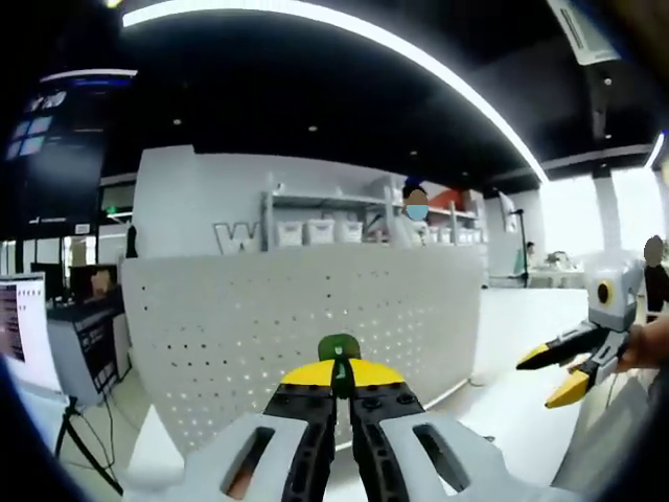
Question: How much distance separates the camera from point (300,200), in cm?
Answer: Point (300,200) is at a depth of 245.2 cm.

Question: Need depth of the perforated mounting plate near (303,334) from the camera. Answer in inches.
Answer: From the viewpoint of this photo, the perforated mounting plate near (303,334) is 11.5 in away.

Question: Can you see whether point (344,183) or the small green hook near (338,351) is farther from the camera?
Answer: Looking at point (344,183) and the small green hook near (338,351), the one further back is point (344,183).

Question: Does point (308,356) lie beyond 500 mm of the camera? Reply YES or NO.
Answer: NO

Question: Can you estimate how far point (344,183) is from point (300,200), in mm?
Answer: The distance separating point (300,200) and point (344,183) is roughly 976 mm.

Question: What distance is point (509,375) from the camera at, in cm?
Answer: Point (509,375) is at a depth of 41.9 cm.

